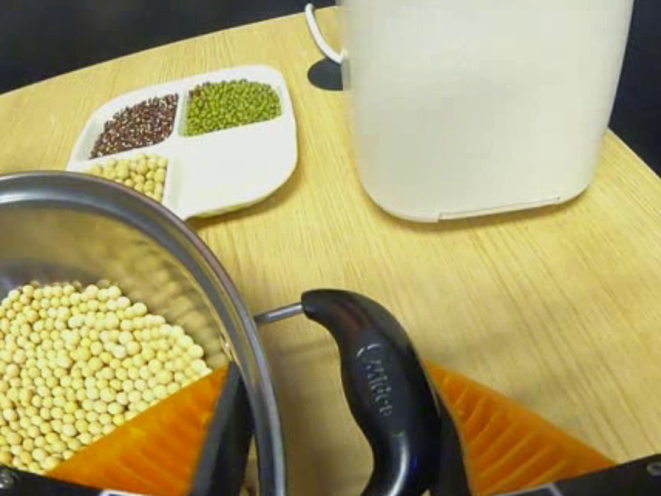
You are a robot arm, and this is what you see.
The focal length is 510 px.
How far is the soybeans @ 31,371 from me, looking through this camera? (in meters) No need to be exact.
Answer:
The depth is 0.19m.
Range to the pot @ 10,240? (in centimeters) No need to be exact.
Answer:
The depth is 20cm.
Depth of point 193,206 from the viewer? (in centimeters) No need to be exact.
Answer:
It's about 25cm away.
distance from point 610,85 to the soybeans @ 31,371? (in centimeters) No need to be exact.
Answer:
About 28cm, straight-line.
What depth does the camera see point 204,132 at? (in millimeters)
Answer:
Point 204,132 sits about 299mm away.
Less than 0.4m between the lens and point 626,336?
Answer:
yes
